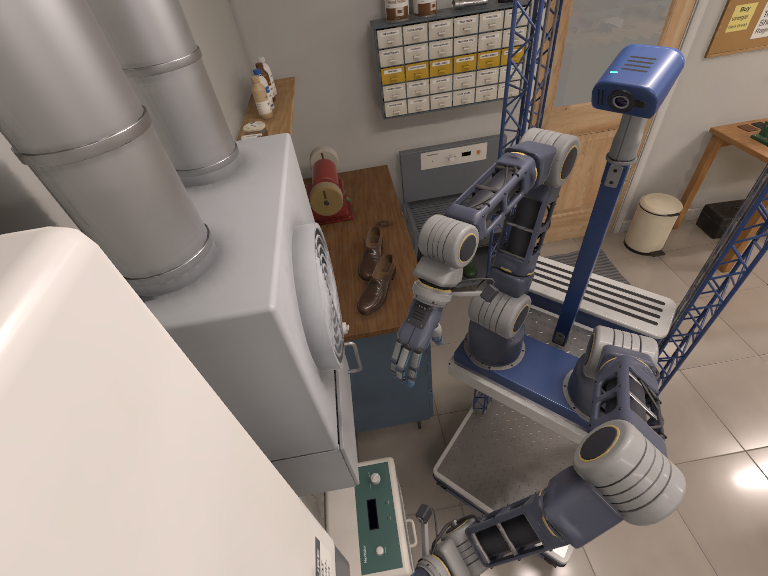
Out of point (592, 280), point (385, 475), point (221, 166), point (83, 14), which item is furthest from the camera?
point (385, 475)

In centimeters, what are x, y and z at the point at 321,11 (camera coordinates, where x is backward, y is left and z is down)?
(-180.6, 28.9, -128.1)

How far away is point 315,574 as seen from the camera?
433mm

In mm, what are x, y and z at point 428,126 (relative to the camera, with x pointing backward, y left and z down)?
(-2247, -256, -931)

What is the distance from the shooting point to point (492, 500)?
1634mm

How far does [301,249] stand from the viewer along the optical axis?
0.622 m

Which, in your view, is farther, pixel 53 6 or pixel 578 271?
pixel 578 271

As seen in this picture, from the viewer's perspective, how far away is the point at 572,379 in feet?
2.987

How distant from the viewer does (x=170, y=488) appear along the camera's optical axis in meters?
0.199

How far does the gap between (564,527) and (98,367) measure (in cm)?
58.2

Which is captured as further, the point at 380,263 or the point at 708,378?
the point at 708,378

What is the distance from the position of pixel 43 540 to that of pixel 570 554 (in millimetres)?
1830

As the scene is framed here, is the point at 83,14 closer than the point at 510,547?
Yes

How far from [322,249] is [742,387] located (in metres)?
2.423

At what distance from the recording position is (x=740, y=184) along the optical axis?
2.867 m

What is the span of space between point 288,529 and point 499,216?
1.748ft

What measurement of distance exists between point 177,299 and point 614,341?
0.793 meters

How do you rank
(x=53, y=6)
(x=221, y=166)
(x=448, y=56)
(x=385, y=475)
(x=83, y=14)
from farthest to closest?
1. (x=448, y=56)
2. (x=385, y=475)
3. (x=221, y=166)
4. (x=83, y=14)
5. (x=53, y=6)

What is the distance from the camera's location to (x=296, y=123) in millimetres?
2135

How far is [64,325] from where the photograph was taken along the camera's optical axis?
0.151 metres

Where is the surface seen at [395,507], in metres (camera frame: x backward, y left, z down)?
(-1.220, -0.036, 0.687)

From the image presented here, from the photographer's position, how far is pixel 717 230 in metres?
2.787

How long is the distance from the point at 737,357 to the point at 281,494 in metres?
2.741
